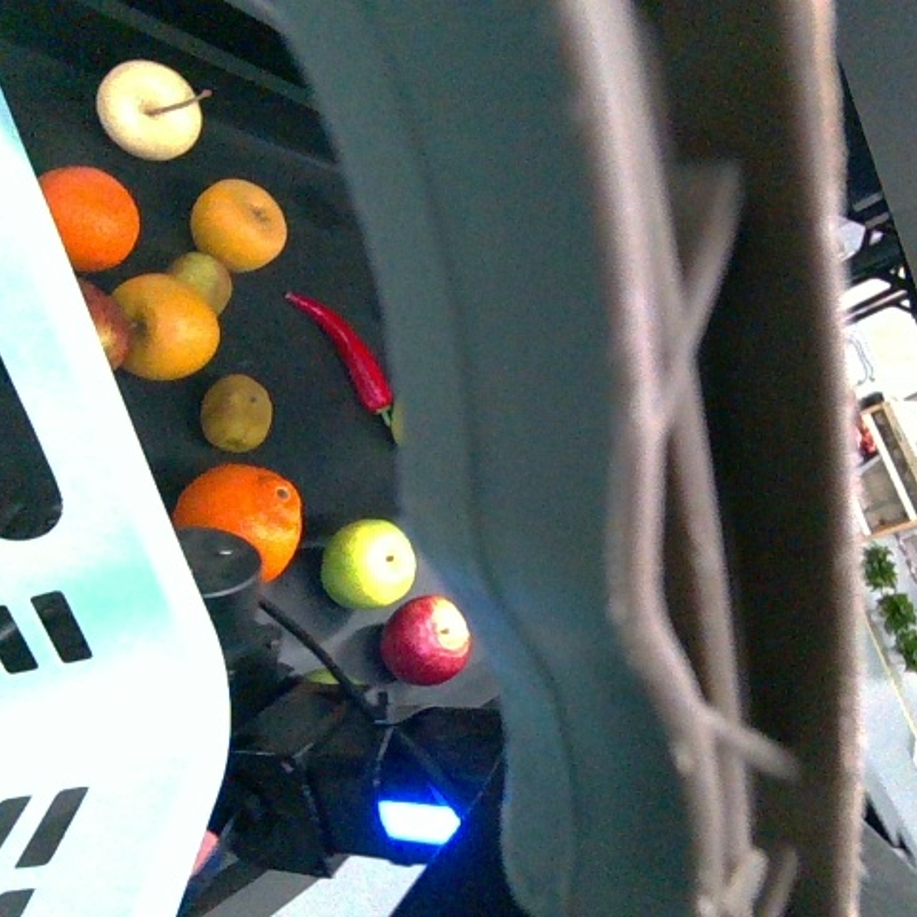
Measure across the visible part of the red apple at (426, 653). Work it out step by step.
Real size ≈ 7.7 cm
Edge pixels: (426, 597), (426, 684)
Apparent size = 684 - 597 = 87 px
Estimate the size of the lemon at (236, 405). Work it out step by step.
Real size ≈ 6.2 cm
Edge pixels: (236, 375), (236, 451)
Apparent size = 451 - 375 = 76 px
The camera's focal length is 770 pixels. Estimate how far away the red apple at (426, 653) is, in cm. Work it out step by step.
Depth = focal length · real size / apparent size = 770 · 7.7 / 87 = 68.1 cm
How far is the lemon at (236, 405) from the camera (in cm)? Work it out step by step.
Depth = focal length · real size / apparent size = 770 · 6.2 / 76 = 62.8 cm
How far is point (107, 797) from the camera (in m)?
0.206
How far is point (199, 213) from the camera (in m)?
0.660
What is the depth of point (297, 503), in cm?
57.6
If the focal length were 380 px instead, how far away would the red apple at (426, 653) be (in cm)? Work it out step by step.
Depth = focal length · real size / apparent size = 380 · 7.7 / 87 = 33.6 cm
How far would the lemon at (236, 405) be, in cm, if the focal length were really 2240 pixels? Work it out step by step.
Depth = focal length · real size / apparent size = 2240 · 6.2 / 76 = 182.7 cm
